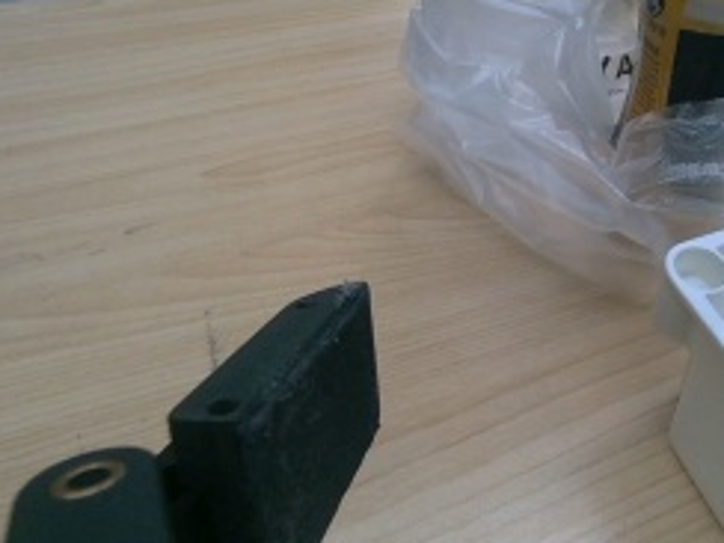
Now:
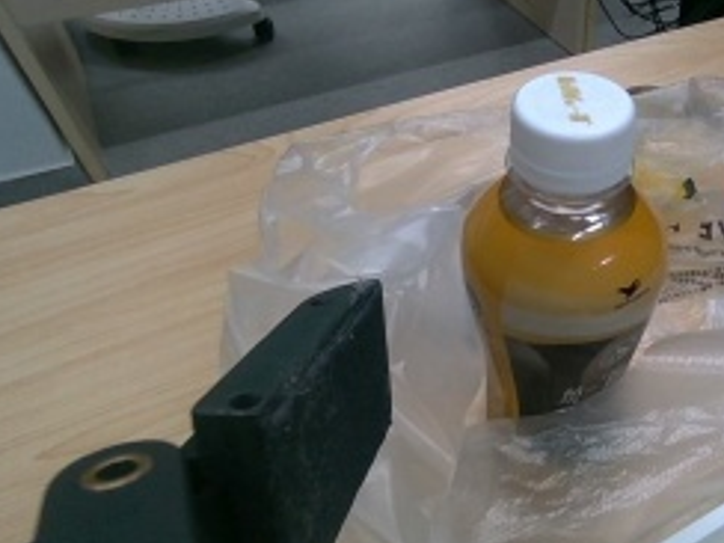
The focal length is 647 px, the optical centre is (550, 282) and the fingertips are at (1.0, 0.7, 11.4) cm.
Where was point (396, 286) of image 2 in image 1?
[562, 21]
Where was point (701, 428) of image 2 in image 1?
out of view
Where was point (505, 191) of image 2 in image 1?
out of view
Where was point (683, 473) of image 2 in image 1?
out of view
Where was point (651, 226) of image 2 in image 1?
out of view
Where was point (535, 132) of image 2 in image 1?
out of view
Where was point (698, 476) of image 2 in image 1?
out of view
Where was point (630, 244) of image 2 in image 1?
out of view
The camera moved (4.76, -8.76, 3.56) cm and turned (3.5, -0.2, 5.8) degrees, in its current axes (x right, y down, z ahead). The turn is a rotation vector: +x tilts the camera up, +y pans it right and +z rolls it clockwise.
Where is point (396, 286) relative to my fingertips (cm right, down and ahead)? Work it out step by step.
Same point in image 1: (562, 21)
Lens distortion: small
Without the rotation = (562, 21) rotated by (-3.5, 0.2, -5.8) degrees = (540, 66)
Disparity in y = 66 - 286 = -220 px
Pixels from centre = 66 - 282 = -216 px
Depth = (focal length · move down - pixels from centre · move ahead) / disparity = (647 · (-8.76) - (-216) · 3.56) / (-220) = (-5667.72 - (-768.96)) / (-220) = -4898.76 / (-220) = 22.3 cm
Right of the camera = (x - centre x) · depth / focal length = (396 - 550) · 22.3 / 647 = -5.3 cm
Down from the camera = (y - centre y) · depth / focal length = (286 - 282) · 22.3 / 647 = 0.1 cm
Offset = (right, down, depth) - fingertips = (-5.3, 0.1, 22.3) - (1.0, 0.7, 11.4) = (-6.3, -0.6, 10.9) cm
Would closing now pinch that exact spot? no
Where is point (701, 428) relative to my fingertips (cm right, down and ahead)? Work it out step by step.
Same point in image 1: out of view, so can't triangulate
Depth by eye ≈ 17.4 cm
Right of the camera = (x - centre x) · depth / focal length = (701 - 550) · 17.4 / 647 = 4.1 cm
Down from the camera = (y - centre y) · depth / focal length = (428 - 282) · 17.4 / 647 = 3.9 cm
Offset = (right, down, depth) - fingertips = (4.1, 3.9, 17.4) - (1.0, 0.7, 11.4) = (3.1, 3.2, 6.0) cm
Would closing now pinch that exact spot? no
